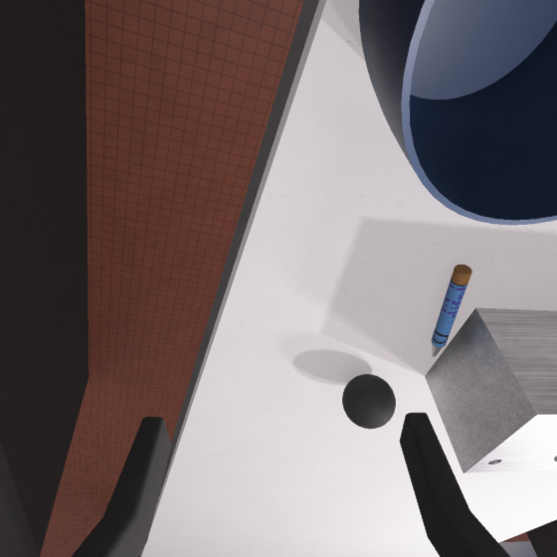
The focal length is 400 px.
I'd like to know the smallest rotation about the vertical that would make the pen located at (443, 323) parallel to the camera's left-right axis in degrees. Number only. 85
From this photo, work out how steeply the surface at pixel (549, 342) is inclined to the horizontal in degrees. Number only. 90
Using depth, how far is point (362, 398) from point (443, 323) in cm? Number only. 7.8
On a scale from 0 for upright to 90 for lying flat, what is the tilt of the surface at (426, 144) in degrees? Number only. 5
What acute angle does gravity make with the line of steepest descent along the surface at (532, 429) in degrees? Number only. 90
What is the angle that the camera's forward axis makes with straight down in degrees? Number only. 45
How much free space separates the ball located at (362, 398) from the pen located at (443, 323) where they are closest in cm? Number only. 3.7
